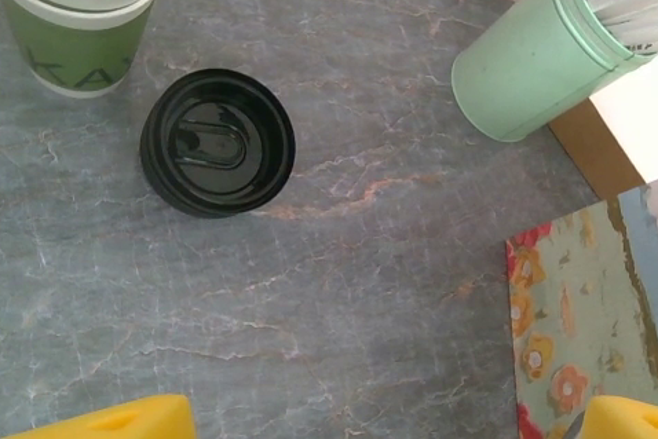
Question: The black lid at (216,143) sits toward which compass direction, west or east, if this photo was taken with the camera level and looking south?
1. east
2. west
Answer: 1

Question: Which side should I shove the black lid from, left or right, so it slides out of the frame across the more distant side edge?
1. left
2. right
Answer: 1

